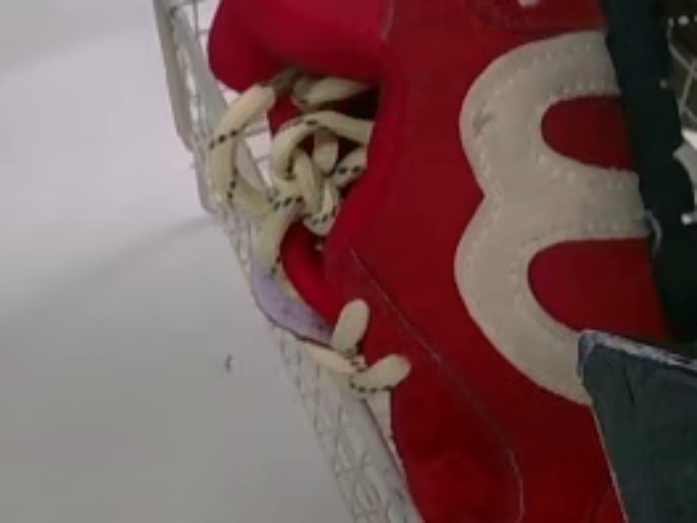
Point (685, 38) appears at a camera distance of 0.168 m.
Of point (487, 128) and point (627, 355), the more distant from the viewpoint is point (487, 128).
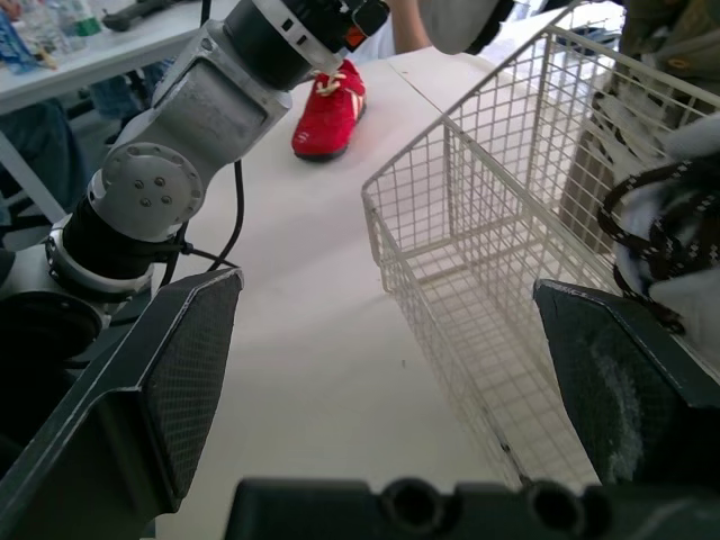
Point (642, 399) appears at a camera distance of 0.065 m.
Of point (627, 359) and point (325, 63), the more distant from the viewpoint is point (325, 63).
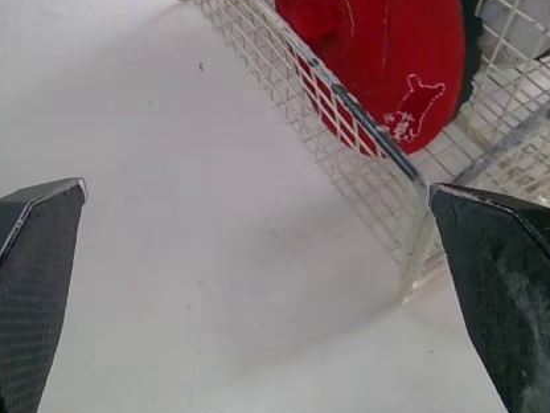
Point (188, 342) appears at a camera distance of 0.231 m.
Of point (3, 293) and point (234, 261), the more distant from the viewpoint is point (234, 261).
